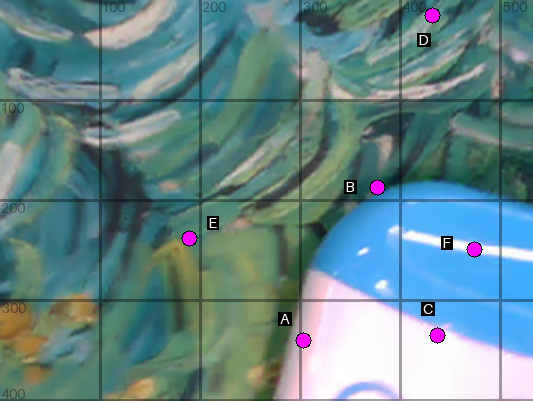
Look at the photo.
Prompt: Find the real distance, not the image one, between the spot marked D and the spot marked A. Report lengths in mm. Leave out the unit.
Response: 127

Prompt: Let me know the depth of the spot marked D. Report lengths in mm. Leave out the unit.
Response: 350

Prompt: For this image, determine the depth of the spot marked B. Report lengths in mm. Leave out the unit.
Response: 349

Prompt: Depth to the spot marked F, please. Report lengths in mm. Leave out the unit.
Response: 330

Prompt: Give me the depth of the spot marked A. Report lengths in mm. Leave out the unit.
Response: 327

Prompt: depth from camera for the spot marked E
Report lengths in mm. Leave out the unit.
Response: 339

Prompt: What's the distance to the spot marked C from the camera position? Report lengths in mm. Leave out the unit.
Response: 323

